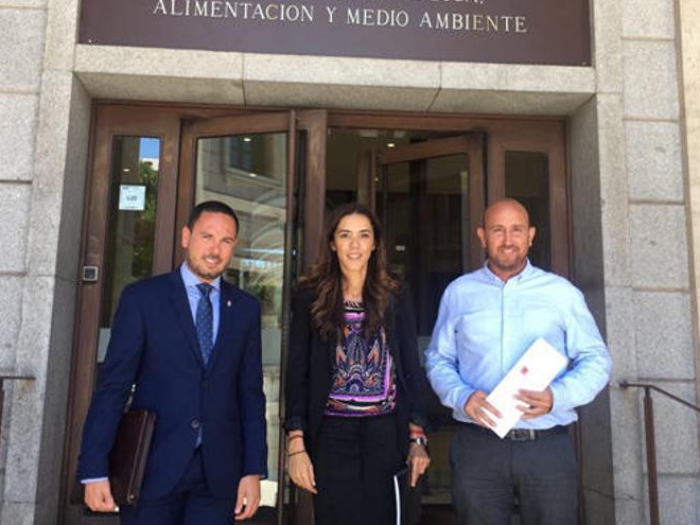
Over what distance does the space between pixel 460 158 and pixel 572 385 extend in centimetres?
258

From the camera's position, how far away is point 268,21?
15.1 ft

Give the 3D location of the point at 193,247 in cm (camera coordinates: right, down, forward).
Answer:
(-70, -7, 299)

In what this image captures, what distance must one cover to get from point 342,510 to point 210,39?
3.24 metres

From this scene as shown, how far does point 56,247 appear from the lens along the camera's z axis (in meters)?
4.25

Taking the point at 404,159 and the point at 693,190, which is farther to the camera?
the point at 404,159

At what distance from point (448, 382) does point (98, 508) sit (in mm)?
1590

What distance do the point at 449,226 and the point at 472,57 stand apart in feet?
4.28

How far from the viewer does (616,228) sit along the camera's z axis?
14.5ft

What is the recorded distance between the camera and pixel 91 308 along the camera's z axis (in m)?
4.64

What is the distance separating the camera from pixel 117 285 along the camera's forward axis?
477 centimetres

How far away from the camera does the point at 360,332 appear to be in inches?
121

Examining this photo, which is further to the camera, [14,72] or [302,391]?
[14,72]

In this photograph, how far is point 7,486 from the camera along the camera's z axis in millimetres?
4000

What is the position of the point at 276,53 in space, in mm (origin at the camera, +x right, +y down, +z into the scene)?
(-504, -1431, 4563)

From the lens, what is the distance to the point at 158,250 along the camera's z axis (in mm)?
4737

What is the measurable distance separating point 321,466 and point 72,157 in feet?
9.32

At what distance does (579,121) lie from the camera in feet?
15.9

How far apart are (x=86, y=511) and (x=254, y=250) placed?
82.7 inches

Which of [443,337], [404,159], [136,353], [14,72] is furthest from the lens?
[404,159]

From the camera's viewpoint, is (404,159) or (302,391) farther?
(404,159)

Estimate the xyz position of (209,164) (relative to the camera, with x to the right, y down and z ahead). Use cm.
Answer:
(-104, -72, 495)

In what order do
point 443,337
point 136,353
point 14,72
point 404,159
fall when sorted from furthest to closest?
1. point 404,159
2. point 14,72
3. point 443,337
4. point 136,353
